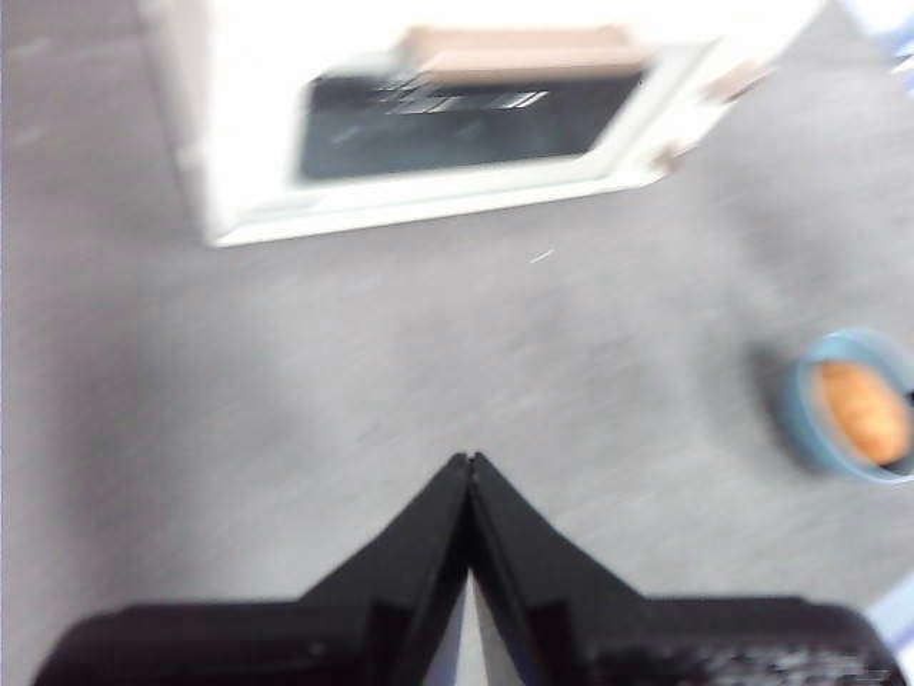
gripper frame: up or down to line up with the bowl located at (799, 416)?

down

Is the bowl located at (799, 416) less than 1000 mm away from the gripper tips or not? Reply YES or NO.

YES

